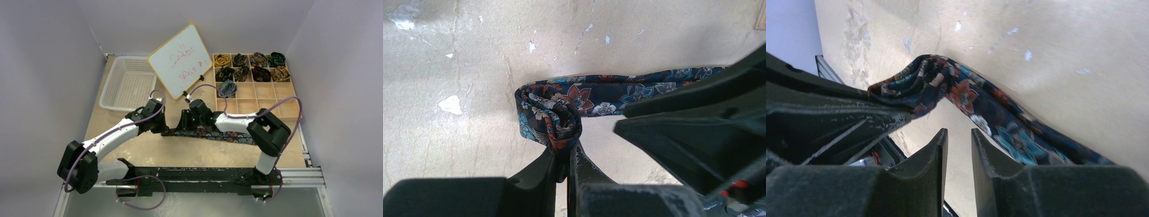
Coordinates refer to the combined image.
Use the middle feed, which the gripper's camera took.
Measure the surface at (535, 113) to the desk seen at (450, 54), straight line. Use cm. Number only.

8.4

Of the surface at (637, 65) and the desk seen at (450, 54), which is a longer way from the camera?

surface at (637, 65)

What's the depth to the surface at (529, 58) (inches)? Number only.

6.7

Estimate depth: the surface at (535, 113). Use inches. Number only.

5.5

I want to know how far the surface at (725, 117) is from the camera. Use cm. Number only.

10.0

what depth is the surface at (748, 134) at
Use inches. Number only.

4.1

